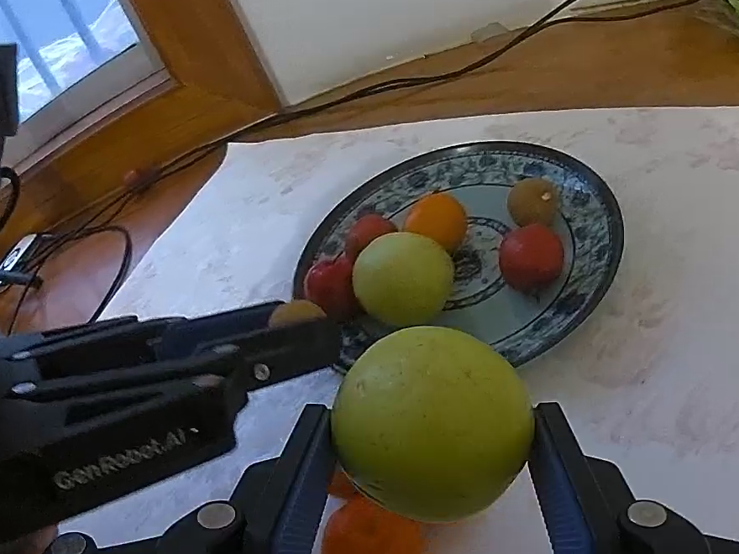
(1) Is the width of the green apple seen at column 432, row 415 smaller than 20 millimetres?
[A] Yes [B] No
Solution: B
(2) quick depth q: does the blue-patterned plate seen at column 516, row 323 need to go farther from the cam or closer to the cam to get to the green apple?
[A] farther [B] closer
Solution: B
